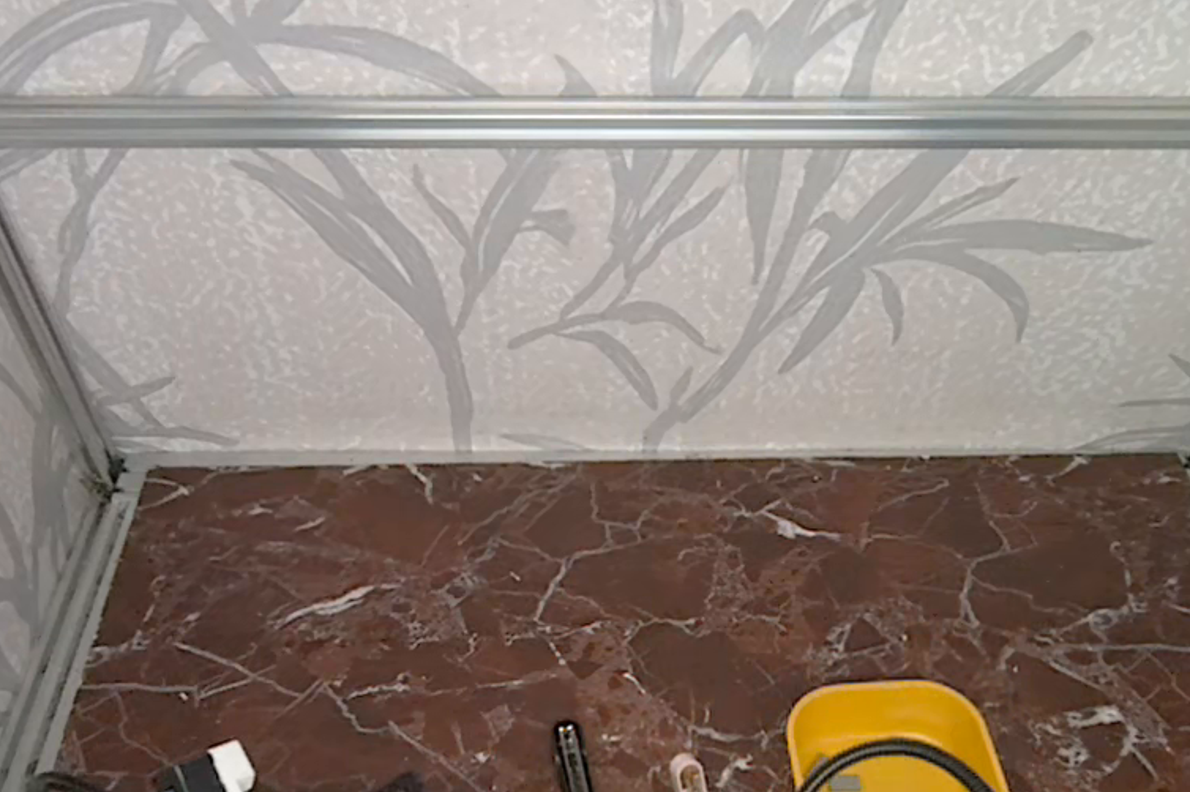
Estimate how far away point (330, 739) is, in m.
1.029
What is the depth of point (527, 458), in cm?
126.5
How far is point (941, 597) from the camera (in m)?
1.131
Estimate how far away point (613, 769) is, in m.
1.003
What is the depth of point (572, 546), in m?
1.166
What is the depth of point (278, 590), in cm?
113.0
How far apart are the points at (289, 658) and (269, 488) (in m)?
0.229
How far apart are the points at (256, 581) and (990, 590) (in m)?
0.719
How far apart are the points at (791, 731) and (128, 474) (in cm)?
77.4
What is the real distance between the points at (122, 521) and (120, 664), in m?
0.197
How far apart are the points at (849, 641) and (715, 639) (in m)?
0.126
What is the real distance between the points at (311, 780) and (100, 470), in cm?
48.3
